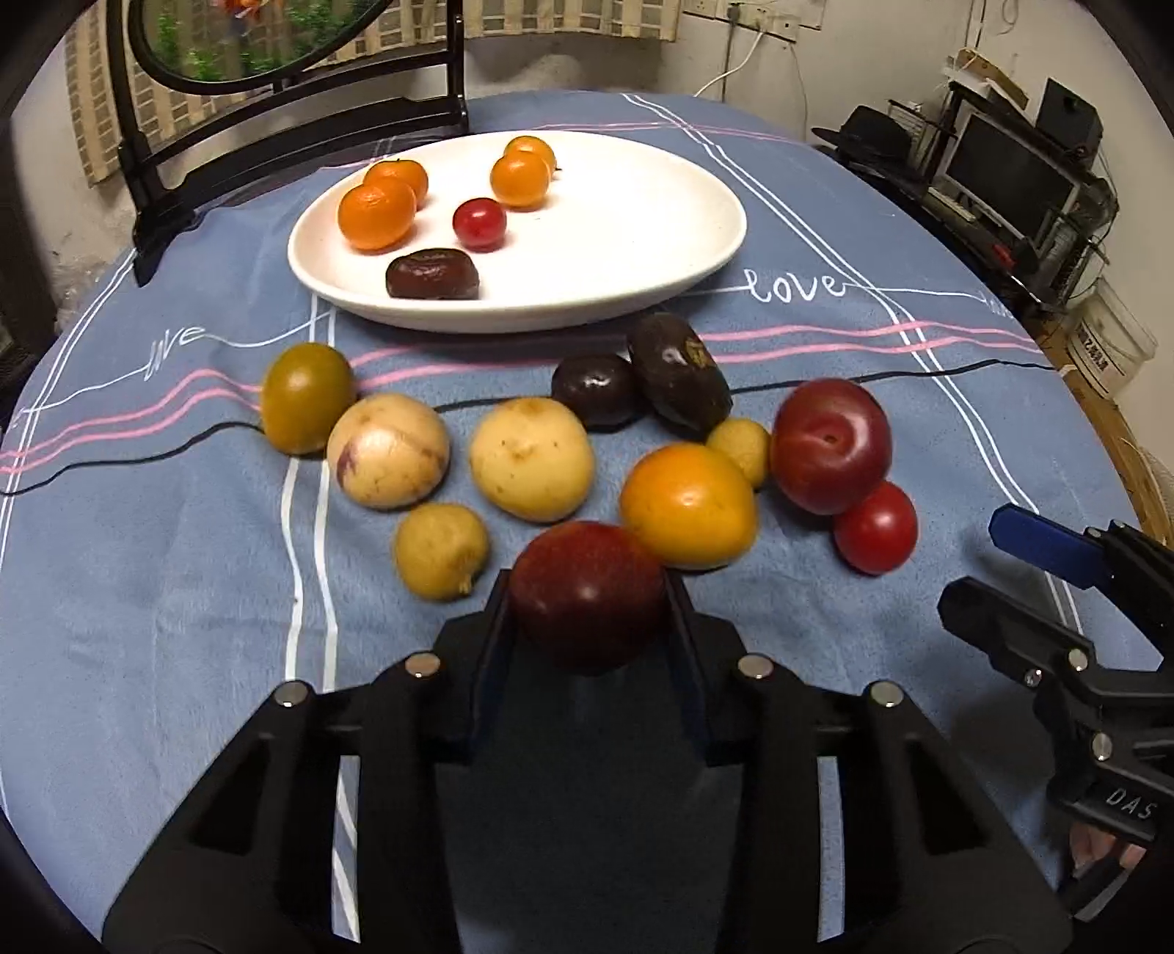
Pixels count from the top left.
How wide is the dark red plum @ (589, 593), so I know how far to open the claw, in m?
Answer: approximately 0.037 meters
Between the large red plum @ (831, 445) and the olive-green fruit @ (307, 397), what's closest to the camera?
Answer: the large red plum
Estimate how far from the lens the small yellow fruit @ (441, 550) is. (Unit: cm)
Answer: approximately 11.4 centimeters
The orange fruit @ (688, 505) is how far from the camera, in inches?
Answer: approximately 4.5 inches
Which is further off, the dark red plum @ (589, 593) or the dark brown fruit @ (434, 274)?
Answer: the dark brown fruit
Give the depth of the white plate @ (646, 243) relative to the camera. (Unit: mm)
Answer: approximately 230 millimeters
